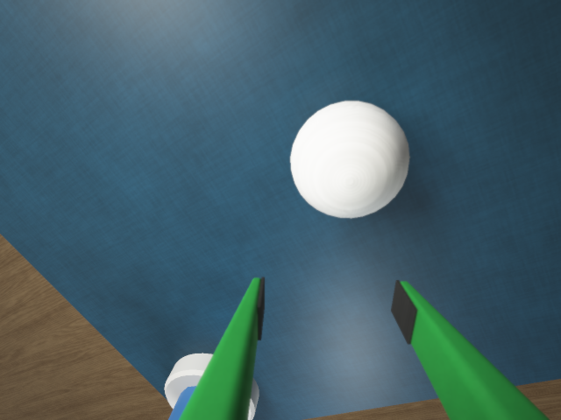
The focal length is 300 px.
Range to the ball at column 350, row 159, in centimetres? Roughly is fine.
12 cm
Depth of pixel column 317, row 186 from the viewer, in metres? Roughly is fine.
0.13 m
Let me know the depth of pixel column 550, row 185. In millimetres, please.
164 mm
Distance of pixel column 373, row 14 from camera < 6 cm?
No
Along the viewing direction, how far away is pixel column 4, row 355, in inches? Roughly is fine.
80 in
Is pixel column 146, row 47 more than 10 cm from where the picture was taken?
Yes
